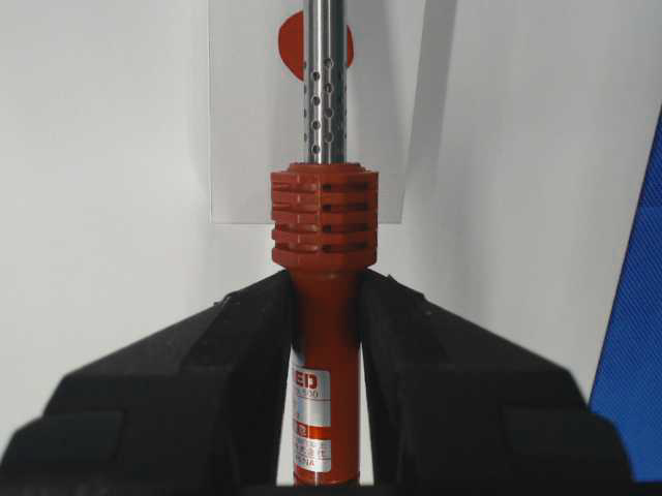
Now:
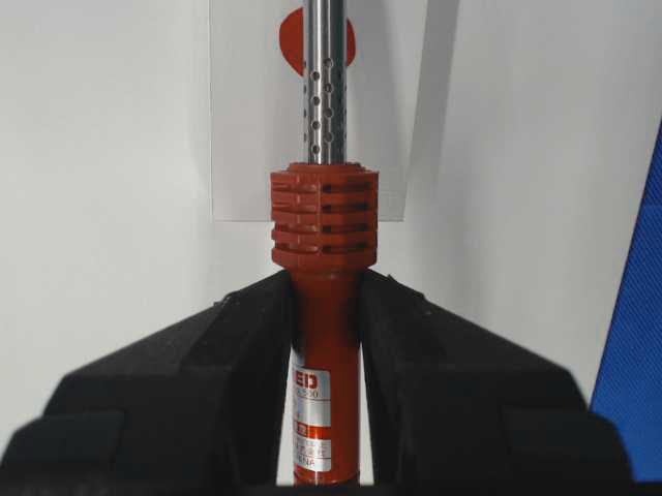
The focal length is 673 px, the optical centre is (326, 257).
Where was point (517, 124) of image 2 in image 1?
[516, 125]
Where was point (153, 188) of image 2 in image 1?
[153, 188]
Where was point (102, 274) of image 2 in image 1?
[102, 274]
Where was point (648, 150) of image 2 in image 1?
[645, 151]
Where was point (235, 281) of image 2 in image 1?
[234, 282]
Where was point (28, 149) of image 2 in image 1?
[28, 149]
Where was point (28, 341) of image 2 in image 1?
[27, 342]
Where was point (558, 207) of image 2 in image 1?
[556, 207]
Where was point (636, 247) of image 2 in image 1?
[634, 248]
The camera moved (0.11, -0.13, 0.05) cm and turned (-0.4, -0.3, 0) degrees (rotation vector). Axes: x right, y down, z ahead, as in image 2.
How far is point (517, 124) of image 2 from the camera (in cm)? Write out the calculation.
In image 1: (516, 125)
Lens distortion: small
Without the rotation = (516, 125) rotated by (0.4, 0.3, 0) degrees = (520, 120)
Disparity in y = 120 - 124 = -4 px, too small to triangulate
Estimated depth ≈ 21.9 cm
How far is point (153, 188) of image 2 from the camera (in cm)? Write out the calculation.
In image 1: (153, 188)
Lens distortion: small
Without the rotation = (153, 188) rotated by (0.4, 0.3, 0) degrees = (157, 183)
Disparity in y = 183 - 188 = -5 px, too small to triangulate
Estimated depth ≈ 21.2 cm
